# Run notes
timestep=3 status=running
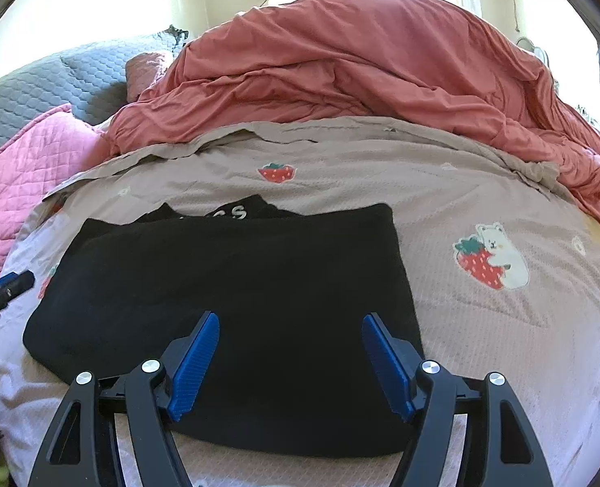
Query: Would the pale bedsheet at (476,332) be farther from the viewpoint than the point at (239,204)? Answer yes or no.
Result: No
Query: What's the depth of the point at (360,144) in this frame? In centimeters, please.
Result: 38.4
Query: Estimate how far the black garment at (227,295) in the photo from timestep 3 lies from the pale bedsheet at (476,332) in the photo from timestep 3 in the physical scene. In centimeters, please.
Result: 20.5
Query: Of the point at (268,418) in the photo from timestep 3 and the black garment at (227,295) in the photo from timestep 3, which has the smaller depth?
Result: point at (268,418) in the photo from timestep 3
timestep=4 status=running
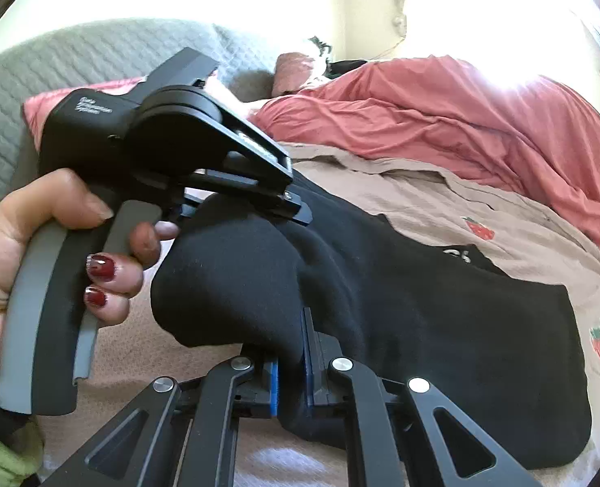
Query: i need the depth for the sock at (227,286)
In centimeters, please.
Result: 8.6
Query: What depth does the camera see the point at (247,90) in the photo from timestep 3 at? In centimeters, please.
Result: 45.1
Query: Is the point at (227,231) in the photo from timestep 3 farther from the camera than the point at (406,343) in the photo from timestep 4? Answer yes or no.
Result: Yes
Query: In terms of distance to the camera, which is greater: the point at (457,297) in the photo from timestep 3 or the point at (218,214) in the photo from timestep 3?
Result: point at (218,214) in the photo from timestep 3
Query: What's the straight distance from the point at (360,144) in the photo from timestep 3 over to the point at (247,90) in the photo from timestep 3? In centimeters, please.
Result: 27.3
